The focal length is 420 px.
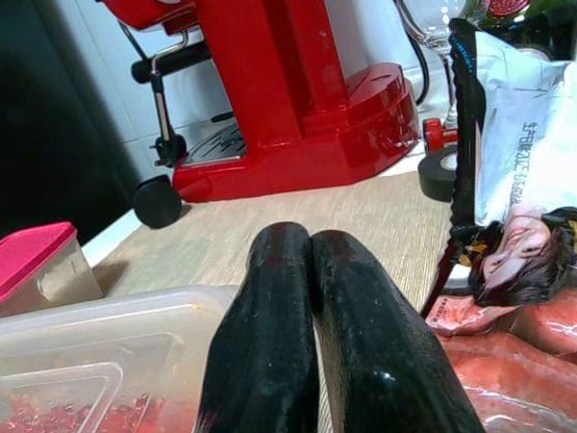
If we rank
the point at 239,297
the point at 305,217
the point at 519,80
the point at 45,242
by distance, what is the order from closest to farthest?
the point at 239,297, the point at 519,80, the point at 45,242, the point at 305,217

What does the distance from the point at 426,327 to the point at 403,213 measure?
251 millimetres

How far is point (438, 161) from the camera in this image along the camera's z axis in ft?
1.082

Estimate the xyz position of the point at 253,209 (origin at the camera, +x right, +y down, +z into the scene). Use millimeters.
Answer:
(-34, -7, 399)

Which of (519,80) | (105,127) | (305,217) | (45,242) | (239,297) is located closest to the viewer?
(239,297)

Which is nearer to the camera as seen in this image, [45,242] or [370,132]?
[45,242]

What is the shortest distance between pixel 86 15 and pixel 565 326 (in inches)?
29.16

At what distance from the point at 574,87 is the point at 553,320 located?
0.322 feet

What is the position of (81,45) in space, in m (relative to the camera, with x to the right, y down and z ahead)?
(-0.339, -0.281, 0.669)

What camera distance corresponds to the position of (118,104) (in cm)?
70.9

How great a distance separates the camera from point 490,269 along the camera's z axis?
0.525ft

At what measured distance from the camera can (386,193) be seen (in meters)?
0.346

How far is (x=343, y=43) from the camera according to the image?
0.404 meters

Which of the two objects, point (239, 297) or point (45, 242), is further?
point (45, 242)

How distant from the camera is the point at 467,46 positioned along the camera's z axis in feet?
0.574

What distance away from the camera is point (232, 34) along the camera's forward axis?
356 mm

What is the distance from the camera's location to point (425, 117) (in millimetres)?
444

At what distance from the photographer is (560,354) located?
0.126m

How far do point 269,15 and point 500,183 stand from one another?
24.3 centimetres

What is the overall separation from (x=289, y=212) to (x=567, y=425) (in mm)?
272

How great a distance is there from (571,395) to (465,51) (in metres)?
0.131

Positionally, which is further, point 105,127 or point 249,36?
point 105,127

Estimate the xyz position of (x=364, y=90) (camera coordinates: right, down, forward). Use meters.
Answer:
(0.071, -0.121, 0.401)
